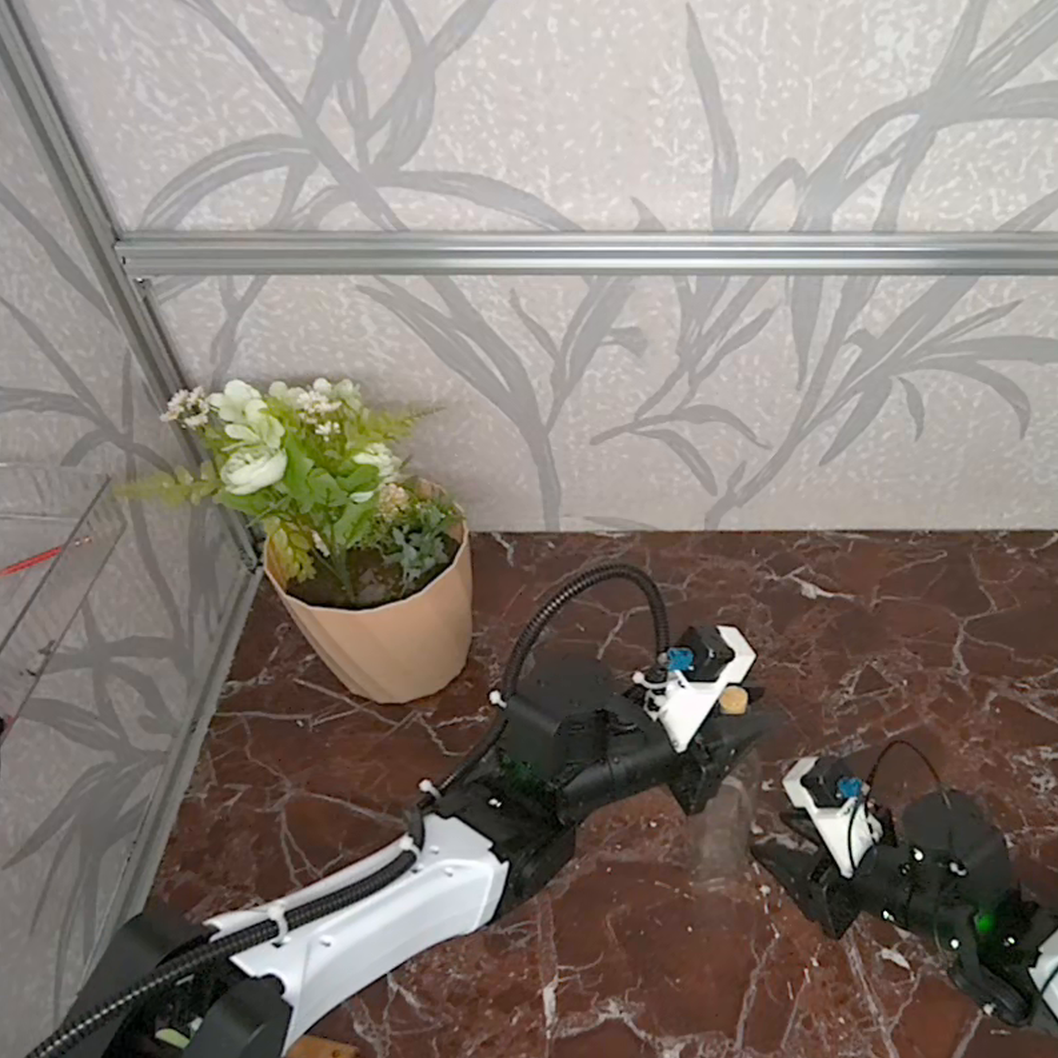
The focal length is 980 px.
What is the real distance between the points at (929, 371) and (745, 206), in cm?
29.0
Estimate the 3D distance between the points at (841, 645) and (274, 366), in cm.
70.2
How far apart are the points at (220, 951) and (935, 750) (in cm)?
76.2
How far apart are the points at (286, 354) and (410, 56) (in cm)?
35.5
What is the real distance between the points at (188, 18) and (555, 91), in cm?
30.6
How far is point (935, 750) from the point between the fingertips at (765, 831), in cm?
27.0
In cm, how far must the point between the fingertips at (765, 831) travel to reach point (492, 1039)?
29.6
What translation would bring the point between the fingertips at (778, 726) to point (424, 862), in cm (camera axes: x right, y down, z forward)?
-22.8, 5.8, -20.6
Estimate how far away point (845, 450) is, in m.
1.19
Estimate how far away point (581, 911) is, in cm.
92.3
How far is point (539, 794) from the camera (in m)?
0.65
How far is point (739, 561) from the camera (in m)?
1.22
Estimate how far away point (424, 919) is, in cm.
55.5
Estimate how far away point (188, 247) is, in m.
0.95
